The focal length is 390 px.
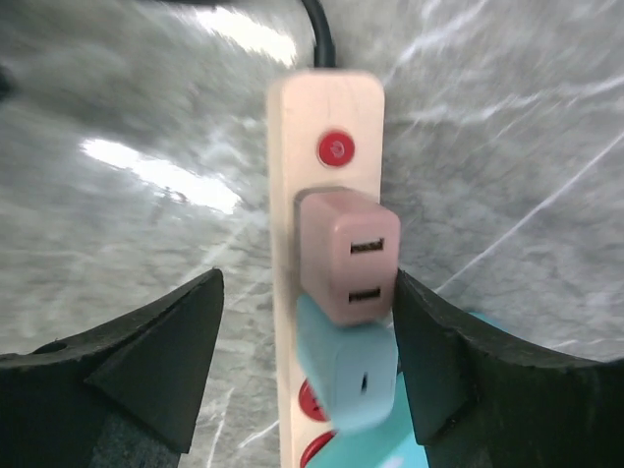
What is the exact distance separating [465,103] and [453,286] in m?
0.099

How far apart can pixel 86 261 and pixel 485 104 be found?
0.762 feet

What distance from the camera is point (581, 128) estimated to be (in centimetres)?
18.9

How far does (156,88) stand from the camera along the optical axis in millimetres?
192

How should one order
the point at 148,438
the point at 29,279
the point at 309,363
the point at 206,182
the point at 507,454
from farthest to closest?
the point at 29,279 > the point at 206,182 > the point at 309,363 > the point at 148,438 > the point at 507,454

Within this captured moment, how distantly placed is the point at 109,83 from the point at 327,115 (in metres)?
0.115

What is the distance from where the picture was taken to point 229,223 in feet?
0.697

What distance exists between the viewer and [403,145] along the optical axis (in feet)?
0.642

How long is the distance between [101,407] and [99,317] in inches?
7.40

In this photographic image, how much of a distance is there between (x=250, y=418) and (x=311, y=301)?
0.451 feet

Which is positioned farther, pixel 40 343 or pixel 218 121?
pixel 40 343

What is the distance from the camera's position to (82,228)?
217 mm

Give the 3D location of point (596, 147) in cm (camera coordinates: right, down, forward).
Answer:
(14.5, -4.4, 19.2)

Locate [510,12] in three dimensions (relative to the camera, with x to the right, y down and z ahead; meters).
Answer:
(0.092, -0.102, 0.175)

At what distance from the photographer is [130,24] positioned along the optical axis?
0.600ft

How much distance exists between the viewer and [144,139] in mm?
200

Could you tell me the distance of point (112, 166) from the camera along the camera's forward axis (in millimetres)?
205

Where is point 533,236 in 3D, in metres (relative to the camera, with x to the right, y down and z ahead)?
(0.121, 0.001, 0.208)

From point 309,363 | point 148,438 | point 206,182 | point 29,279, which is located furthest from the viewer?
point 29,279

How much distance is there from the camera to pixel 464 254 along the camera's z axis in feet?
0.698

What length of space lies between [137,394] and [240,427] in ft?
0.648

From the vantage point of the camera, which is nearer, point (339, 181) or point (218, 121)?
point (339, 181)
